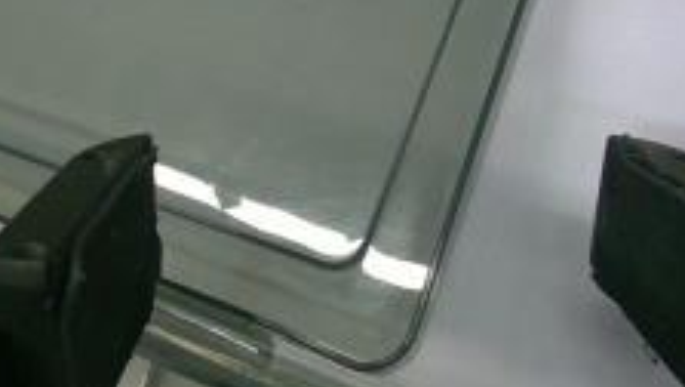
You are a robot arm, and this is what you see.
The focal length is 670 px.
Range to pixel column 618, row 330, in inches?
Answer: About 4.7 inches.
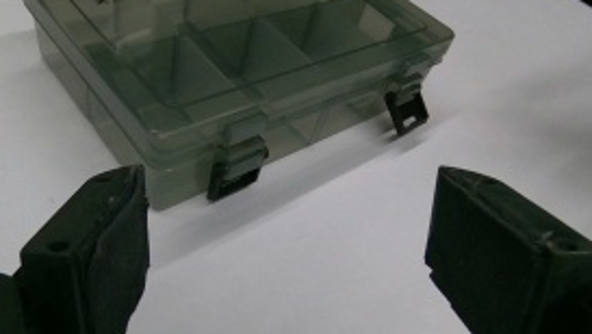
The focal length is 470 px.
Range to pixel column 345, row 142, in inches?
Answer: About 10.7 inches.
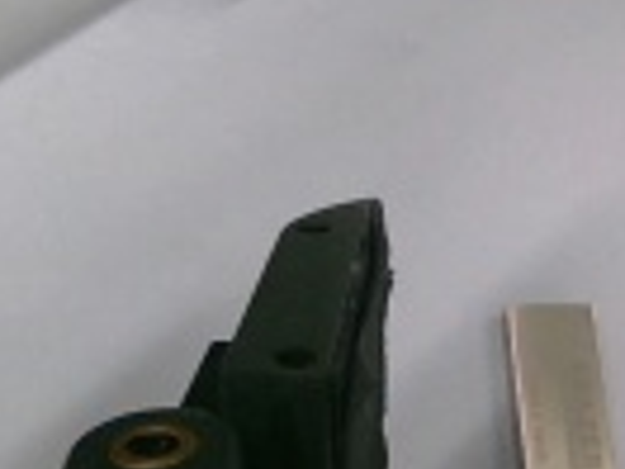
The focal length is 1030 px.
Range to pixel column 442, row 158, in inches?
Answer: About 6.2 inches.
